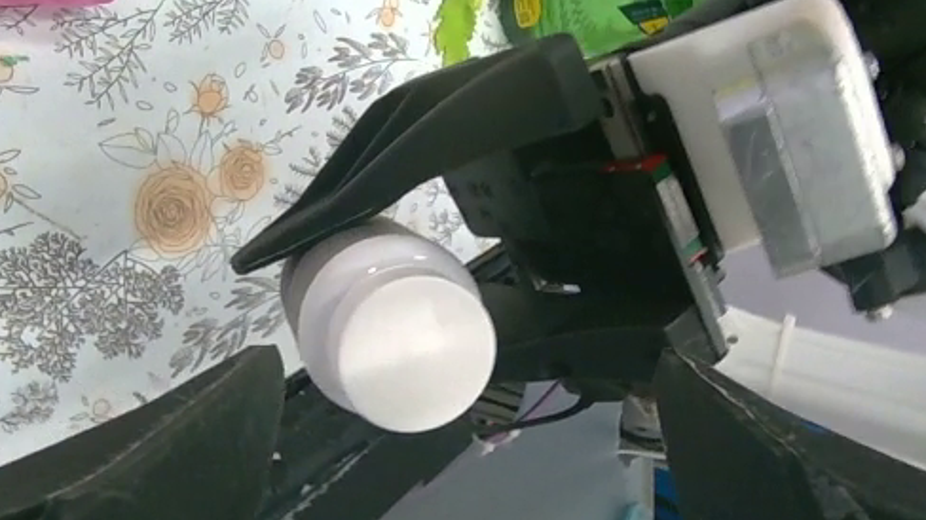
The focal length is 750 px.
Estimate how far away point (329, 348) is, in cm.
17.1
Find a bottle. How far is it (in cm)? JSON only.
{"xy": [389, 321], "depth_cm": 17.2}
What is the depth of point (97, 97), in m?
0.295
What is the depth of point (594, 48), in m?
0.510
